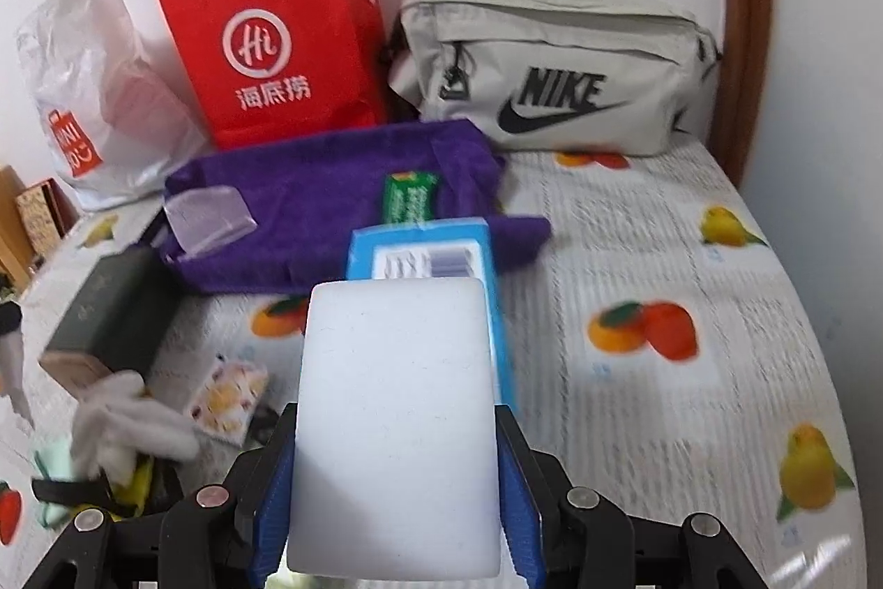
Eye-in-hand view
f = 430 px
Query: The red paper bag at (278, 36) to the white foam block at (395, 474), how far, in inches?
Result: Just about 18.0 in.
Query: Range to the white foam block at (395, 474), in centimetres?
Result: It's 9.5 cm away.
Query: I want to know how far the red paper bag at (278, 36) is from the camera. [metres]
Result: About 0.385 m.
